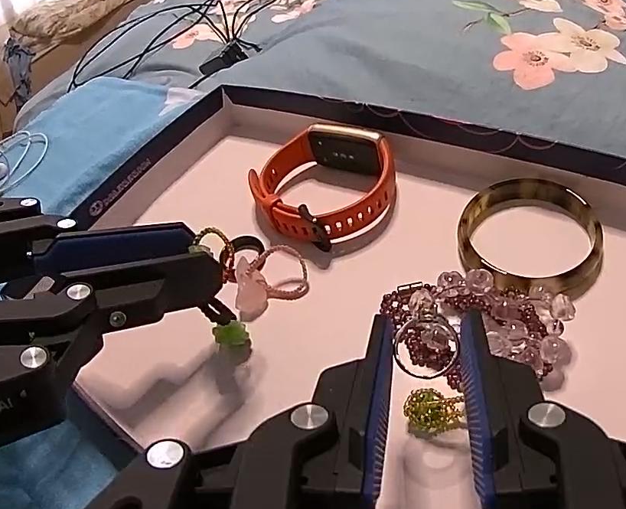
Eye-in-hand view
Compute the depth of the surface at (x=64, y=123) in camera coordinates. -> 15.4 inches.
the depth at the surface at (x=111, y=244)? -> 5.9 inches.
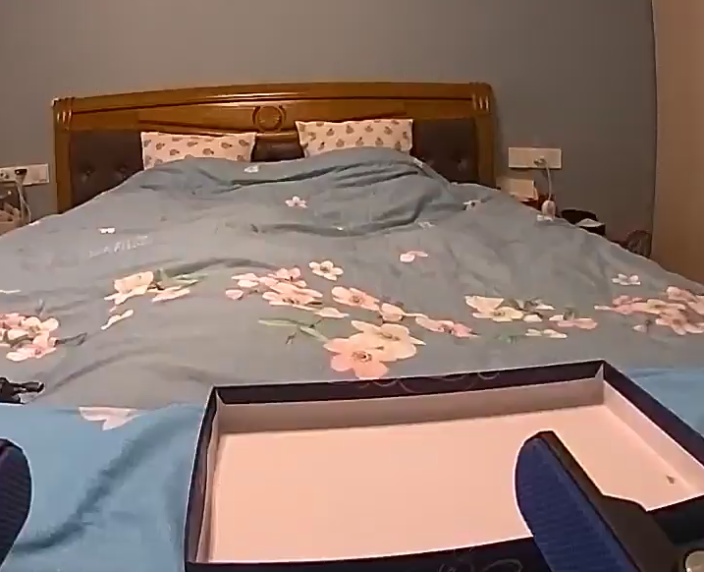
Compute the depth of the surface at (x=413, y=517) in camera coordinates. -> 12.3 inches.
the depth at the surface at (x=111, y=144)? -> 87.2 inches.
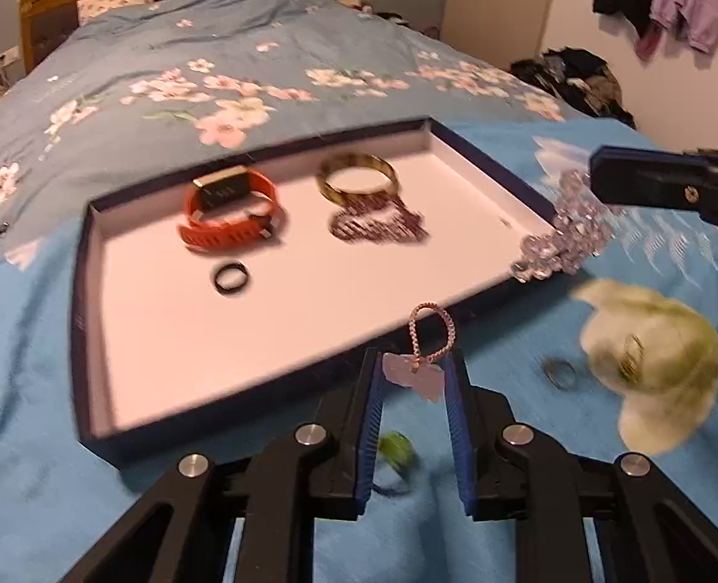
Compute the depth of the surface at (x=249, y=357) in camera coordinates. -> 7.4 inches.
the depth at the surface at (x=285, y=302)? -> 8.3 inches.
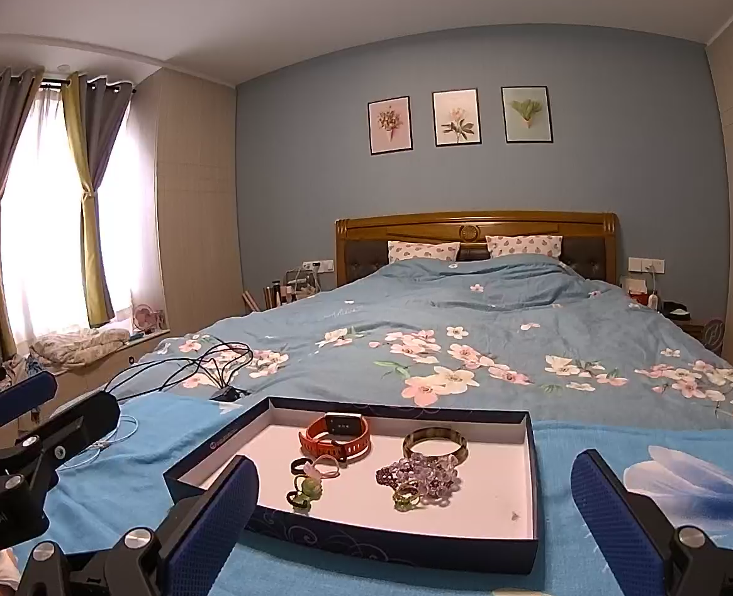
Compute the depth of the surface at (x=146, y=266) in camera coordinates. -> 94.0 inches.
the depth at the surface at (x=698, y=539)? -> 1.6 inches.
